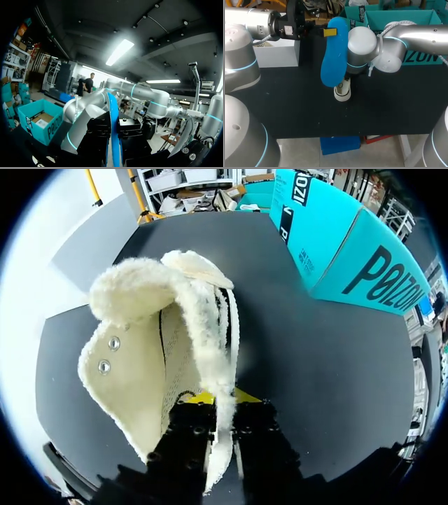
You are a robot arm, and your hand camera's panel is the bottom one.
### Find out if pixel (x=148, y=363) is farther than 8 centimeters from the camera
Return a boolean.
True

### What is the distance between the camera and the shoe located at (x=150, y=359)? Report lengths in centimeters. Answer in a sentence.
The camera is separated from the shoe located at (x=150, y=359) by 13 centimeters.

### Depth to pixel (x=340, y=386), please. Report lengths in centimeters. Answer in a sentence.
The estimated depth of pixel (x=340, y=386) from the camera is 14 centimeters.

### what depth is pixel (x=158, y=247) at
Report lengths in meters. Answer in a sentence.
The range from the camera to pixel (x=158, y=247) is 0.24 meters.

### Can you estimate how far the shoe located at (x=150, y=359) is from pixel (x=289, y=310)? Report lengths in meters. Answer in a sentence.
The direct distance between pixel (x=289, y=310) and the shoe located at (x=150, y=359) works out to 0.17 meters.

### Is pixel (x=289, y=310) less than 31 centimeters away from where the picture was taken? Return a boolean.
True

